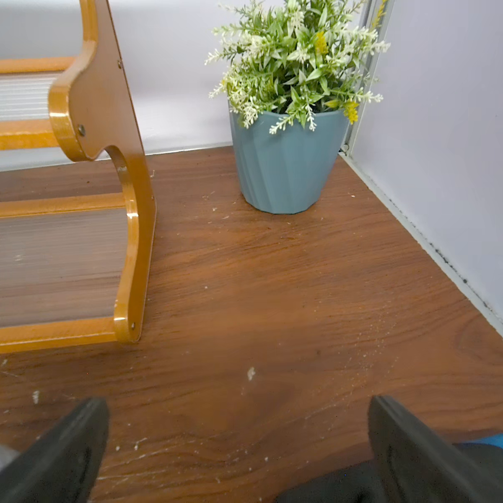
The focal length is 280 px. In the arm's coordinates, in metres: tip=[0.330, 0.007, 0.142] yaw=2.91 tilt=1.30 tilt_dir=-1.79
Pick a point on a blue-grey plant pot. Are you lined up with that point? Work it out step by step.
Blue-grey plant pot: at (285, 165)
Spot straight below the gripper: (234, 495)
Error right in the image ≈ 0.060 m
Error up in the image ≈ 0.248 m
Image right, in the arm's axes = (cos(yaw), sin(yaw)) = (cos(2.91), sin(2.91)) = (-0.973, 0.230)
Image up, in the arm's axes = (-sin(yaw), cos(yaw)) = (-0.230, -0.973)
Move = error right × image right + error up × image up = 0.060 × (-0.973, 0.230) + 0.248 × (-0.230, -0.973) = (-0.115, -0.228) m
Target = tip + move = (0.330, 0.007) + (-0.115, -0.228) = (0.215, -0.221) m
Distance to move = √((-0.115)² + (-0.228)²) = 0.255 m
Lined up (within 0.02 m)? 0.255 ≥ 0.02, so no
